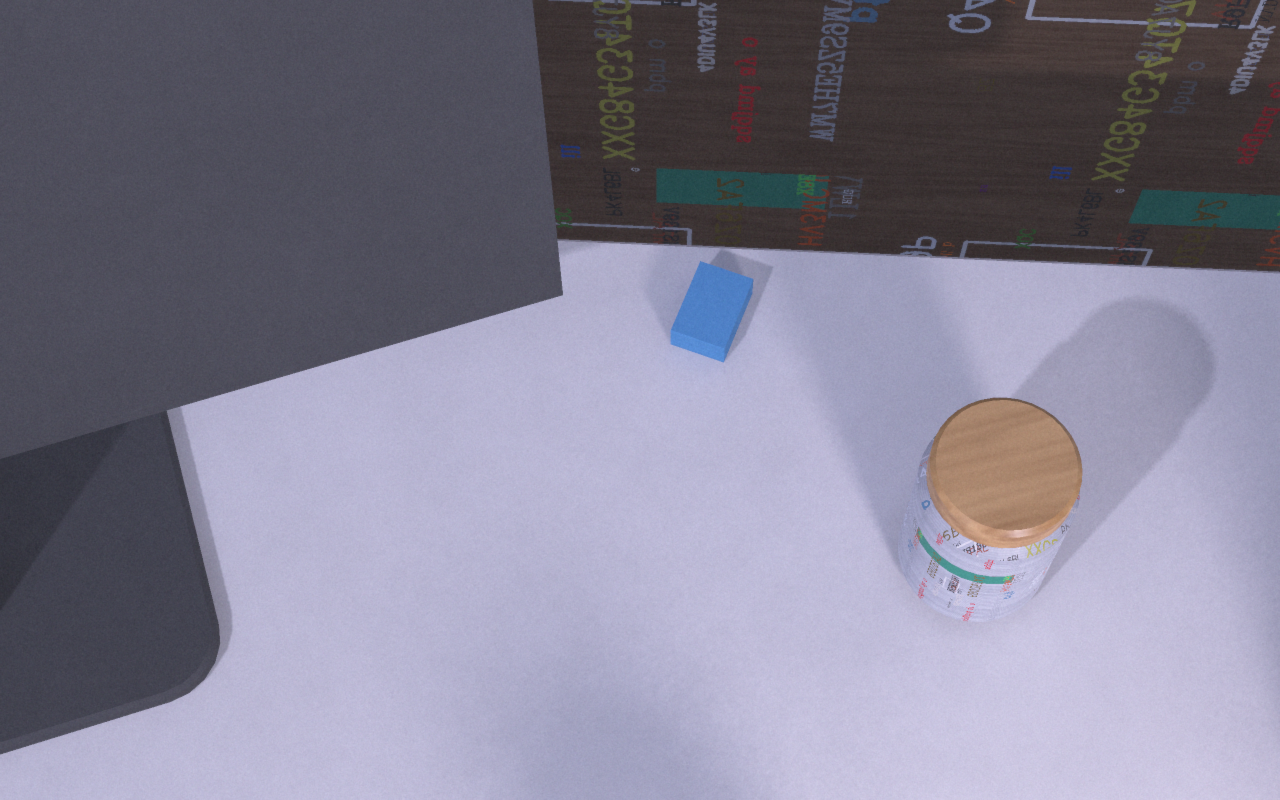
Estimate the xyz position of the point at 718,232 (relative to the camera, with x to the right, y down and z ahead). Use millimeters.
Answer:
(59, -126, 1488)

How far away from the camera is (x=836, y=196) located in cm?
143.0

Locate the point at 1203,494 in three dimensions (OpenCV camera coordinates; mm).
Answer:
(233, 39, 822)

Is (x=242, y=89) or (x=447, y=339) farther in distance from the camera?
(x=447, y=339)

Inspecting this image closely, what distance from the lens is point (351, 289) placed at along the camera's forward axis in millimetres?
711

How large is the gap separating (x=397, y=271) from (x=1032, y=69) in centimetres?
67.7

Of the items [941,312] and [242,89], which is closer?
[242,89]

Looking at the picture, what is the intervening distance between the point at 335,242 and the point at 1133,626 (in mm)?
356

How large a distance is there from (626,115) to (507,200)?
67.1cm

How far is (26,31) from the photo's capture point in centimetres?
53.5

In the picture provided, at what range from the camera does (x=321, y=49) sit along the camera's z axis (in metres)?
0.58

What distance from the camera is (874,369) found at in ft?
2.78

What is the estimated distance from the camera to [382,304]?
2.388ft

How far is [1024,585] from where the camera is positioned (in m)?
0.76

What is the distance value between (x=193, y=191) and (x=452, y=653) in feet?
0.82

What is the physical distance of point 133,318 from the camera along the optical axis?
2.238 feet

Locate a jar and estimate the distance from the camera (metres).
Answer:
(989,509), 0.717 metres

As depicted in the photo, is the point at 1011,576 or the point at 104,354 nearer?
the point at 104,354
